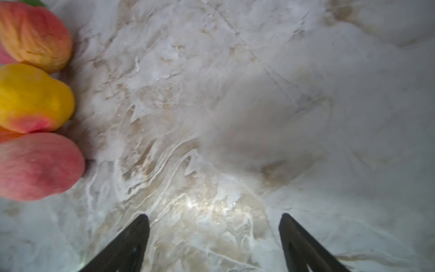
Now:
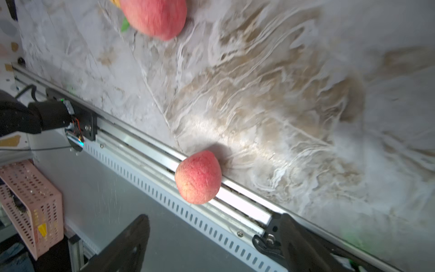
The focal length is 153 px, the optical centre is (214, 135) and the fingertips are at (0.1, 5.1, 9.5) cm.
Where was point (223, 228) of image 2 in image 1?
out of view
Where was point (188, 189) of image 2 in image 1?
out of view
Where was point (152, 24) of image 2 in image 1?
[28, 195]
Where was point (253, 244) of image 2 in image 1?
out of view
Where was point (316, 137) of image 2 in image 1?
[241, 260]
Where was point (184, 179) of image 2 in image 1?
out of view
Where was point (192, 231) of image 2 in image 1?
out of view
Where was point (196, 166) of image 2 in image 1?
out of view
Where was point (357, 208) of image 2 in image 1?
out of view
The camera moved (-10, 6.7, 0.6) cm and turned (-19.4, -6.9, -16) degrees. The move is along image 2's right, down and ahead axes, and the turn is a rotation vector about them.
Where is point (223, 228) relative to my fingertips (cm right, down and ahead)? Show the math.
Same point in image 1: out of view, so can't triangulate
Estimated depth ≈ 27.2 cm
Right of the camera ≈ 1.7 cm
Down from the camera ≈ 15.5 cm
Offset = (right, down, depth) − fingertips = (1.7, 15.5, 27.2) − (0.1, 5.1, 9.5) = (1.6, 10.4, 17.7) cm
Would the fingertips close on that exact spot? no
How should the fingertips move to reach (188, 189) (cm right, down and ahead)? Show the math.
Same point in image 1: out of view, so can't triangulate
Estimated depth ≈ 20.0 cm
Right of the camera ≈ -3.4 cm
Down from the camera ≈ 6.7 cm
Offset = (right, down, depth) − fingertips = (-3.4, 6.7, 20.0) − (0.1, 5.1, 9.5) = (-3.5, 1.6, 10.5) cm
Would the fingertips close on that exact spot? no
